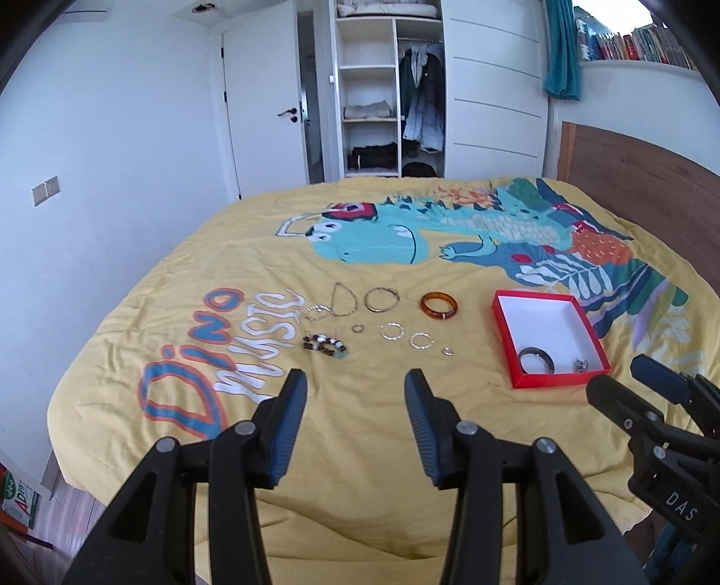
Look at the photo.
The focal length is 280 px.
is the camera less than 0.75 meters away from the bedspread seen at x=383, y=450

yes

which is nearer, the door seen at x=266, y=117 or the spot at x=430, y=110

the spot at x=430, y=110

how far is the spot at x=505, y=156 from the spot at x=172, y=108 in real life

2.35 meters

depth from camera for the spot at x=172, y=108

1.28 meters

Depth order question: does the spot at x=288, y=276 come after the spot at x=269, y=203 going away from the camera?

no

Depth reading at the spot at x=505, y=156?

1.43 meters

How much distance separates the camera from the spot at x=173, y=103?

1.27 meters

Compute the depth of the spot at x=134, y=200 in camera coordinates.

1.19 meters

